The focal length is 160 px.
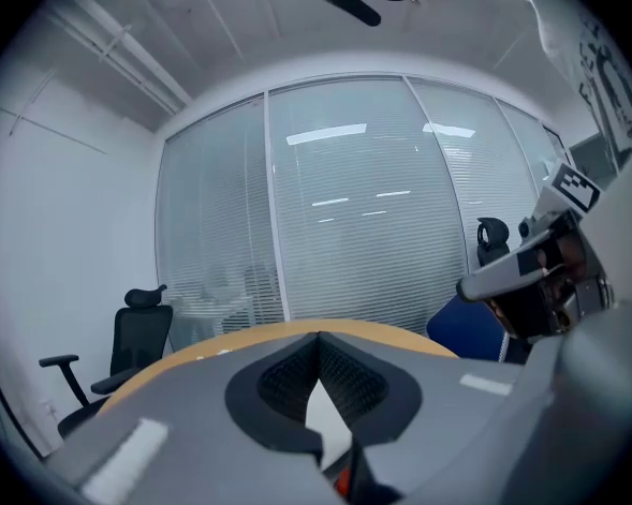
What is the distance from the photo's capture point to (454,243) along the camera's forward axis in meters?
0.79

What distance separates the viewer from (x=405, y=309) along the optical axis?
31.85 inches

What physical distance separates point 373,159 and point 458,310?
924 mm

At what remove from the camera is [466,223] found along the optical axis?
2.535 ft

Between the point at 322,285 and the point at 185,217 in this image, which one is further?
the point at 185,217

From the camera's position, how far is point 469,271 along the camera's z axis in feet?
2.50

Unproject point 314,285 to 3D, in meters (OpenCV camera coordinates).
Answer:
(-0.006, 0.183, 0.873)

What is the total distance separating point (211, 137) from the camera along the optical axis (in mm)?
1000

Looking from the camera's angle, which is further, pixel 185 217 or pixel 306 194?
pixel 185 217

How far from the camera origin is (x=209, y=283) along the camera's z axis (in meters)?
0.95

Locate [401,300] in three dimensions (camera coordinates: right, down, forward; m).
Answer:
(0.478, 0.269, 0.814)

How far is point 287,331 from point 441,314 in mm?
758

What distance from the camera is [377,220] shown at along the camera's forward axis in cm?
85.0

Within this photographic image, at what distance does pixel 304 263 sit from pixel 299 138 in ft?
2.60

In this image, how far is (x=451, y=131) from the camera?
2.620 ft

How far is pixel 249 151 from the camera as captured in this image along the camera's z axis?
95.4 centimetres

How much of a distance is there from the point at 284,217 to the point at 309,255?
264 mm

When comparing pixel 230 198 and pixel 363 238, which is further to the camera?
pixel 230 198

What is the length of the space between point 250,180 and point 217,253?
50.9cm

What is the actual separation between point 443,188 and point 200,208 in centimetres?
160.4

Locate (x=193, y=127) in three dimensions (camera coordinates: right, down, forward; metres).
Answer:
(-1.096, -1.127, 1.035)
